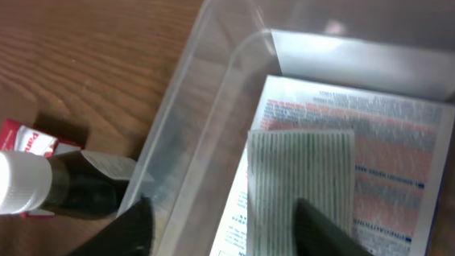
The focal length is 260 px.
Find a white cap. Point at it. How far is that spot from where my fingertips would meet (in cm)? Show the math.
Where the fingertips would meet: at (222, 219), depth: about 9.5 cm
White cap: at (11, 175), depth: about 11.5 cm
Ahead = object depth - fingertip depth = 11.5 - 9.5 = 2.0 cm
Right of the fingertips: about -9.3 cm
Down from the fingertips: about -1.2 cm
Straight-line distance = sqrt(ahead^2 + right^2 + down^2) = sqrt(2.0^2 + (-9.3)^2 + (-1.2)^2) = 9.6 cm
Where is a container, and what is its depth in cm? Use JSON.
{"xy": [383, 36], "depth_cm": 10.5}
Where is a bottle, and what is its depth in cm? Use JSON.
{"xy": [72, 183], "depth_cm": 14.1}
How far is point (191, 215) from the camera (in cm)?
17.8
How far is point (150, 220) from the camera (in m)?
0.09
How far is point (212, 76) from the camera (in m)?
0.13
